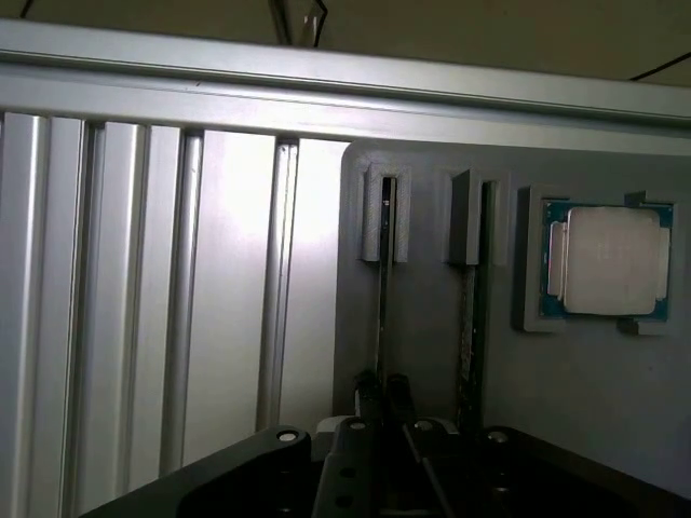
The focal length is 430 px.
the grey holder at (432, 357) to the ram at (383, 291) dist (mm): 36
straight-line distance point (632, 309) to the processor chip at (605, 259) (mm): 23
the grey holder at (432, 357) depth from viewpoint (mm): 174
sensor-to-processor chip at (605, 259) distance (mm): 163
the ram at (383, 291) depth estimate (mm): 165
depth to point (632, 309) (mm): 165
